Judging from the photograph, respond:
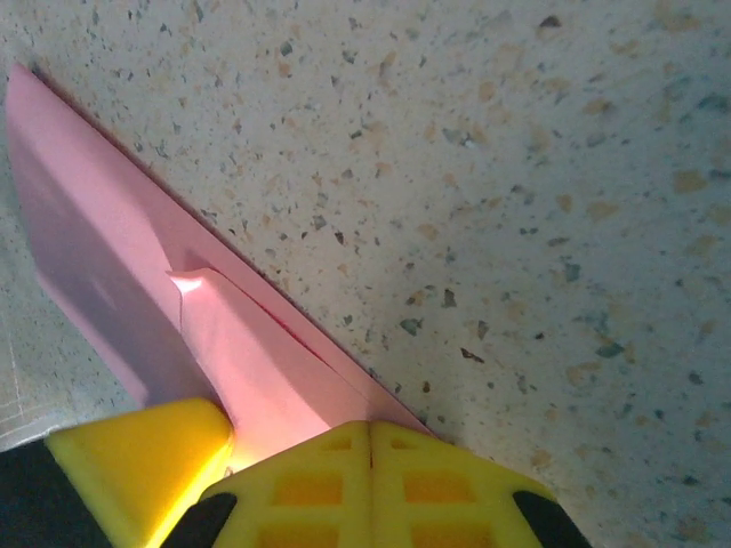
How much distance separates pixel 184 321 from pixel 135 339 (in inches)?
1.70

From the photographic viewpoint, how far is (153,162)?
0.391ft

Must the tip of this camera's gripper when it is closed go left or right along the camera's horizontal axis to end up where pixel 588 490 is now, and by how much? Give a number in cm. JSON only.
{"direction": "right", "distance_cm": 3.2}

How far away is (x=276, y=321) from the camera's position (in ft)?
0.335

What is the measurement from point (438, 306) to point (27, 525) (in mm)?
95

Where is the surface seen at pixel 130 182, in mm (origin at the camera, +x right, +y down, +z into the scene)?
(-68, -28, 127)

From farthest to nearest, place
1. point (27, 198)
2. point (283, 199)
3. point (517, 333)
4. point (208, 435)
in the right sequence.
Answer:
1. point (27, 198)
2. point (208, 435)
3. point (283, 199)
4. point (517, 333)

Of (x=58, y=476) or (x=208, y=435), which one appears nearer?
(x=58, y=476)

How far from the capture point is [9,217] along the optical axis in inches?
8.40

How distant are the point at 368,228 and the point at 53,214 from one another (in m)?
0.150

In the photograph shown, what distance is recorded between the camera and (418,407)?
0.084m

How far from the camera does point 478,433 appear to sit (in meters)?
0.077

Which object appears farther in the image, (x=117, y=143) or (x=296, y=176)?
(x=117, y=143)

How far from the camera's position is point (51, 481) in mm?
95

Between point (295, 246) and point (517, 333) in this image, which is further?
point (295, 246)

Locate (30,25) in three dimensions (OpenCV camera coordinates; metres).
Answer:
(-0.109, -0.082, 0.144)

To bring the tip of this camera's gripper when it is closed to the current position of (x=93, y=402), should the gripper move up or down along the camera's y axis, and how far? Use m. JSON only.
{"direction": "down", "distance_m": 0.024}

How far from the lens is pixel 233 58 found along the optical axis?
9.0cm

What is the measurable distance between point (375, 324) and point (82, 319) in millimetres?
156

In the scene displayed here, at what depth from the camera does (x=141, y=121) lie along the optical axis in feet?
0.386

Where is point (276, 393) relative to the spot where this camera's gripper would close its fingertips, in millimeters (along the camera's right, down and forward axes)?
(-23, -7, 15)

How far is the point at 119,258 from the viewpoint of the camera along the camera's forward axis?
145 mm

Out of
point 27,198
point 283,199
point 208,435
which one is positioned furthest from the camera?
point 27,198

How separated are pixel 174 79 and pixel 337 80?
5.1 cm

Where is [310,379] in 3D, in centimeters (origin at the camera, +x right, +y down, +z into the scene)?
(-1.3, 2.3, 10.0)

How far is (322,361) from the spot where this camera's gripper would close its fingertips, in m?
0.020
